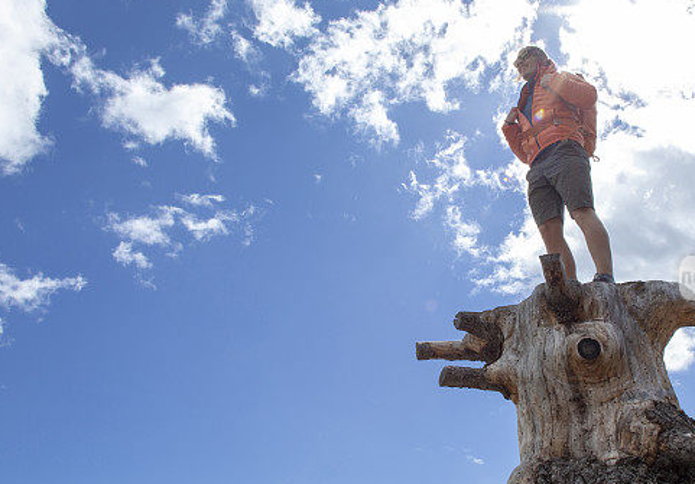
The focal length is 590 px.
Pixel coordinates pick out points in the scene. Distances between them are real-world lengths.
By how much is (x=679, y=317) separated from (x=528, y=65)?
368 cm

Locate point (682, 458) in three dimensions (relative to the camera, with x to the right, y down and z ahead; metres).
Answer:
(1.80, 1.16, 2.91)

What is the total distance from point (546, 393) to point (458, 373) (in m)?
0.72

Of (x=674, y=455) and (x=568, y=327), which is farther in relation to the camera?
(x=568, y=327)

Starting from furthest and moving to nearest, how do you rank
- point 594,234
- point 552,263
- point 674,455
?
point 594,234 → point 552,263 → point 674,455

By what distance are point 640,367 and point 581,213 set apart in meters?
1.92

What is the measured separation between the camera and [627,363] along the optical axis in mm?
3512

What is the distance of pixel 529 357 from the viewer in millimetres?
3836

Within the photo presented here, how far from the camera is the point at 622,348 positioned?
350 centimetres

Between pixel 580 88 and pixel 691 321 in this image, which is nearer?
pixel 691 321

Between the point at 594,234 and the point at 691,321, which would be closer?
the point at 691,321

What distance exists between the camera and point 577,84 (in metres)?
5.84

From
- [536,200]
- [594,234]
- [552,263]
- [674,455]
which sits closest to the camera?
[674,455]

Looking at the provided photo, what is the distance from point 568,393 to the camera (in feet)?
11.5

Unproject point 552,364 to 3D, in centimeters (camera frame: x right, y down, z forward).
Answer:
(133, 79, 362)

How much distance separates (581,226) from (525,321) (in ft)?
4.91

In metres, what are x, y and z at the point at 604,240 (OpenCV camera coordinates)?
(2.23, -0.01, 4.86)

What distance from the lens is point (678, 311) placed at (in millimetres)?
3901

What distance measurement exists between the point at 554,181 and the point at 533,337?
7.11ft

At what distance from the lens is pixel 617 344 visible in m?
3.48

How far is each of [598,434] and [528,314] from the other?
1056 millimetres

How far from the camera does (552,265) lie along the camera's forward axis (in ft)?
12.5

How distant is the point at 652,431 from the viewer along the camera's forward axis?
305 cm
